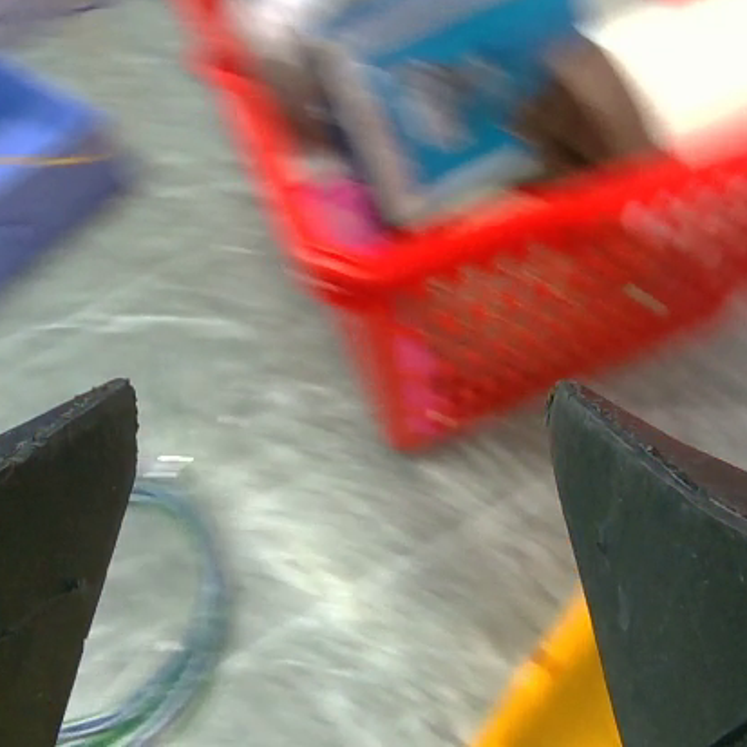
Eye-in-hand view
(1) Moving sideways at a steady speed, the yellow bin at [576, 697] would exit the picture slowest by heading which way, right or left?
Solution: left
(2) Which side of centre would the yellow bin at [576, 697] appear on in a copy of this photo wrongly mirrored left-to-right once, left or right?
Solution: left
